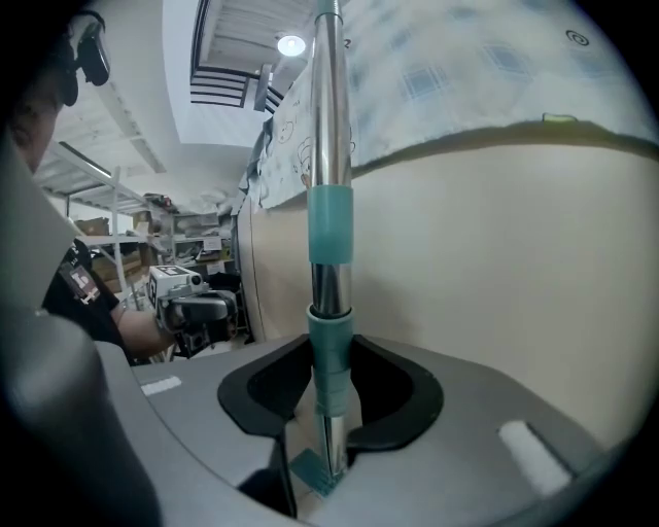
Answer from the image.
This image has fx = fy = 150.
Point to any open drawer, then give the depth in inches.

I can't see the open drawer here.

